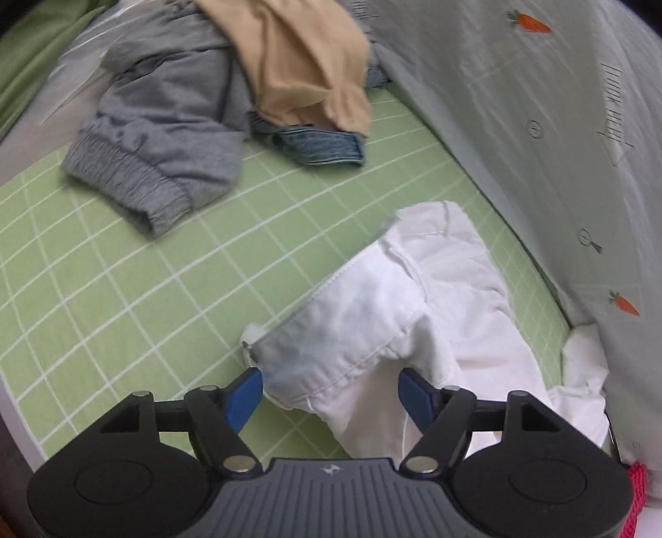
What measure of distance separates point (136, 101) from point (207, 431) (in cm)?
31.1

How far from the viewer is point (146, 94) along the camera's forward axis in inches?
8.11

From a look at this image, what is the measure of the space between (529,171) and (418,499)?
51.9cm

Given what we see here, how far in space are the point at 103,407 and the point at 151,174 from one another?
18.7 centimetres

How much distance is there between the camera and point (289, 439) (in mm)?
218

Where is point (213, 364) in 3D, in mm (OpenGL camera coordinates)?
(-87, -48, -214)

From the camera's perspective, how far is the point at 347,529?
42mm

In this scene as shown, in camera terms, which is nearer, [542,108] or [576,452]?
[576,452]

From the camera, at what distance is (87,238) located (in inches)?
7.68

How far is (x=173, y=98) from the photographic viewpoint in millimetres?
212

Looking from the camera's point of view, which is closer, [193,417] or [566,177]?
[193,417]

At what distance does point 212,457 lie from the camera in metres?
0.061

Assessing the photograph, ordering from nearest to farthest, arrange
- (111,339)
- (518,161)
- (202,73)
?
(111,339) < (202,73) < (518,161)

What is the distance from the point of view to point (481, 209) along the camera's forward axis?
0.450m

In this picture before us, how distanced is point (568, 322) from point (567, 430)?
575 mm

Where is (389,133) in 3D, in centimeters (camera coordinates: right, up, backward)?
(8.8, 25.3, -41.2)

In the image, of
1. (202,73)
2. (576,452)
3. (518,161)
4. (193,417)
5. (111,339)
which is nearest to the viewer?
(576,452)

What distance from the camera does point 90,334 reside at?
0.178 m

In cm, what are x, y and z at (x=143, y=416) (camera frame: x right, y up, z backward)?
(-5.5, -3.4, -7.3)

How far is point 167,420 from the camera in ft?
0.268

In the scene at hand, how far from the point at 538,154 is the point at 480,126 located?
10.8cm

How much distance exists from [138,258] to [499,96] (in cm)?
52.6

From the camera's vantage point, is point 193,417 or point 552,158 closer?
point 193,417
